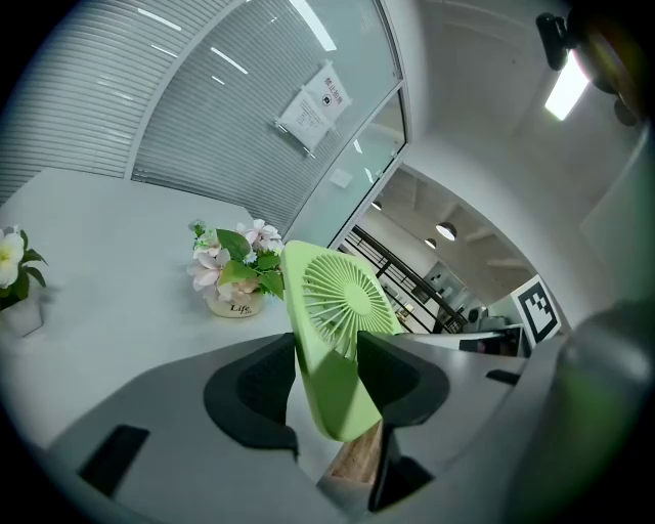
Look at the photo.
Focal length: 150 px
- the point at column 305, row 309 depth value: 4.0 inches
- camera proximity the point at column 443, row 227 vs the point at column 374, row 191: The point at column 374, row 191
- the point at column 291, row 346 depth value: 3.3 inches
